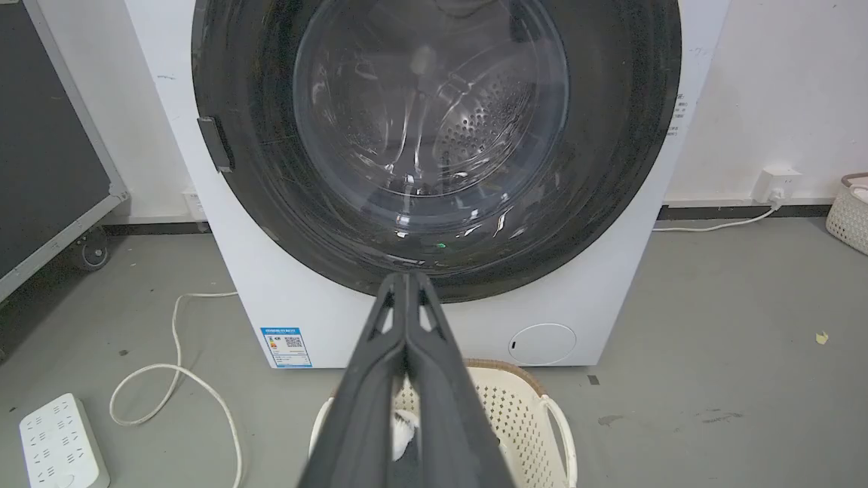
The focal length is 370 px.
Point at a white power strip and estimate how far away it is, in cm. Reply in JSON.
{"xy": [69, 476], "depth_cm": 55.1}
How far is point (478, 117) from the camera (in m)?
0.442
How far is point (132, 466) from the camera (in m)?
0.593
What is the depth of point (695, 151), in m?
0.966
